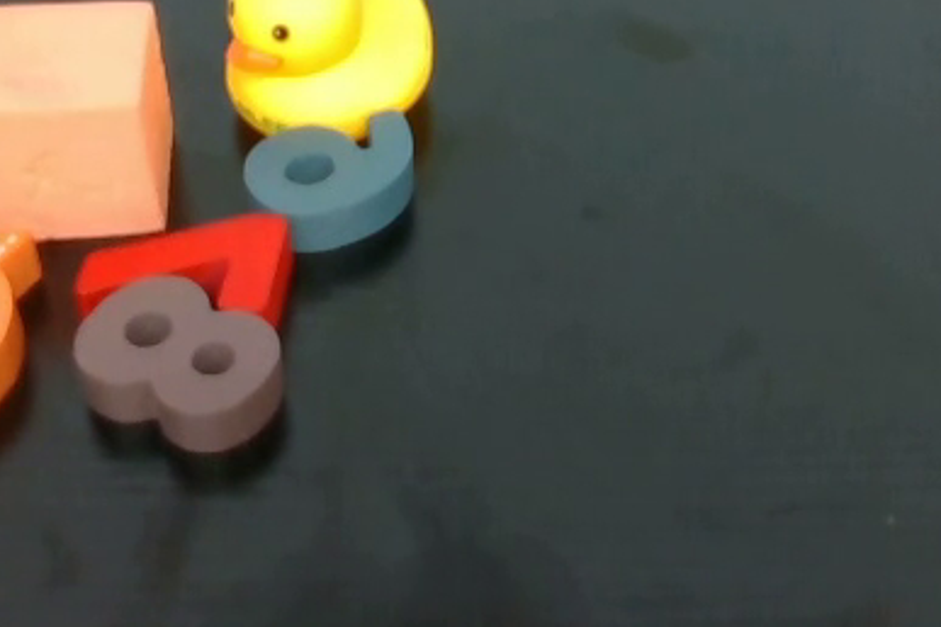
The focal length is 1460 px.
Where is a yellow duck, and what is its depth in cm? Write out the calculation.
Position in the image: (329, 37)
Endpoints: (233, 34), (431, 49)
Apparent size = sqrt((431 - 233)**2 + (49 - 34)**2) = 199 px
Real size ~ 4.3 cm
Depth = focal length * real size / apparent size = 1460 * 4.3 / 199 = 31.5 cm
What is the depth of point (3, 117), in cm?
27.2
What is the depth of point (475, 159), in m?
0.312
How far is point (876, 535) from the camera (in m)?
0.252
